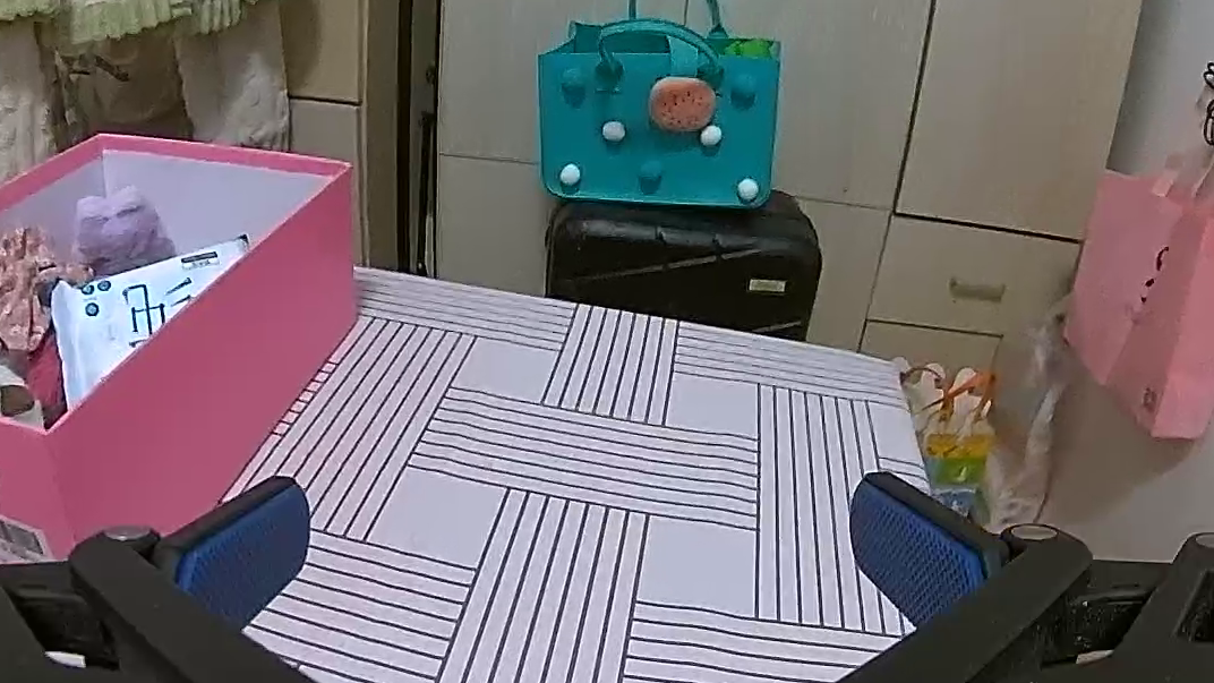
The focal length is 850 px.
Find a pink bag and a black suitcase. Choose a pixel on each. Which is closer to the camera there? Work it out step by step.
Pink bag: pixel (1156, 302), depth ≈ 81.3 cm
Black suitcase: pixel (686, 263), depth ≈ 102.8 cm
Compare the depths: 81.3 < 102.8
Closer: pink bag
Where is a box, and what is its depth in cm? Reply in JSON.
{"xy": [194, 370], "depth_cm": 33.1}
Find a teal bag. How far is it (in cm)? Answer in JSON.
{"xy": [660, 127], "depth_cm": 100.2}
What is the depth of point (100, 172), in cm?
50.7
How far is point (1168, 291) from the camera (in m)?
0.791
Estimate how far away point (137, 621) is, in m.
0.069
